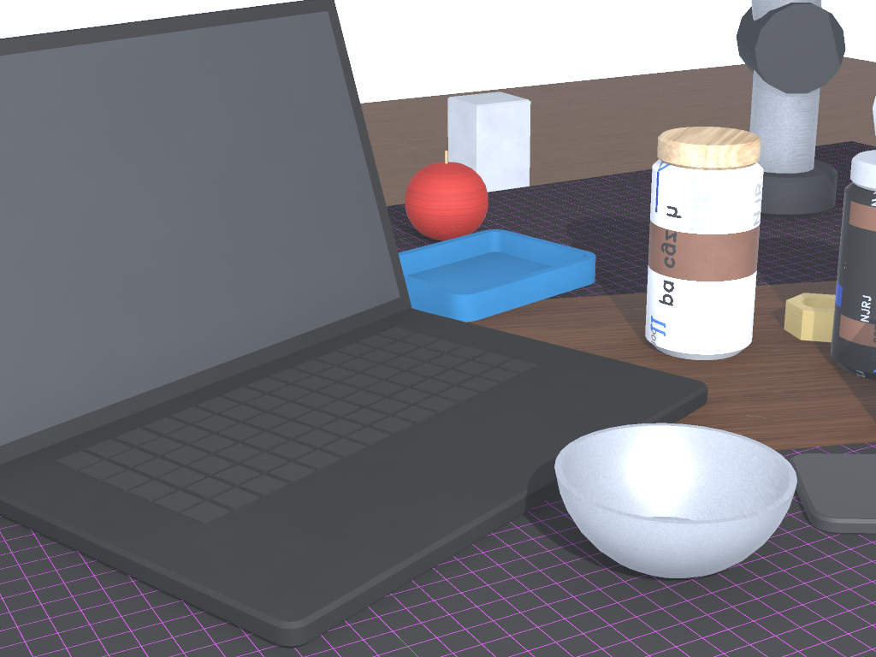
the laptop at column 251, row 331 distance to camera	84.7 centimetres
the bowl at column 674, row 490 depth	68.1 centimetres
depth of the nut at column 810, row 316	91.4 centimetres
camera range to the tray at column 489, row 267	107.2 centimetres
